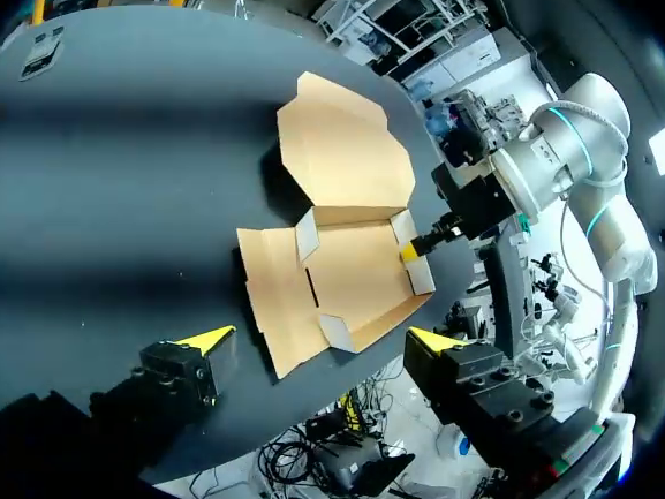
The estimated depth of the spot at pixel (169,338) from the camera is 6 inches.
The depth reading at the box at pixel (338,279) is 11 inches.
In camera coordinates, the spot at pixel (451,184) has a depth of 11 inches.
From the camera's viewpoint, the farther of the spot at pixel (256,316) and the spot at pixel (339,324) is the spot at pixel (339,324).
